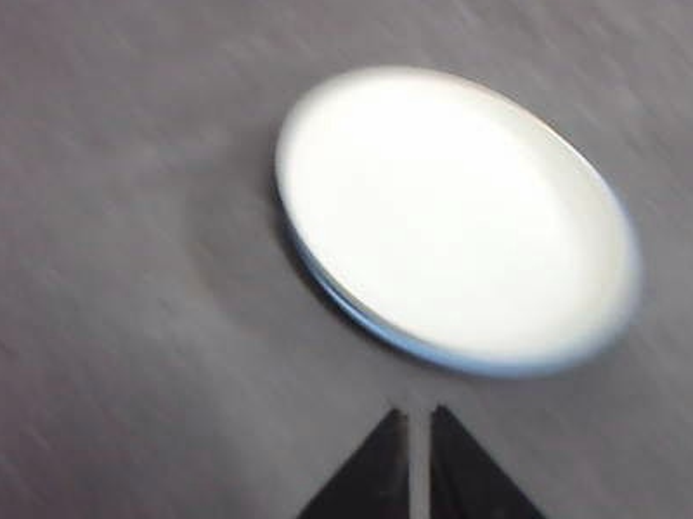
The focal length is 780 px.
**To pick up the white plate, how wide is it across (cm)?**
Probably around 23.3 centimeters.

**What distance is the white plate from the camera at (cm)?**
Somewhere near 47.6 centimeters.

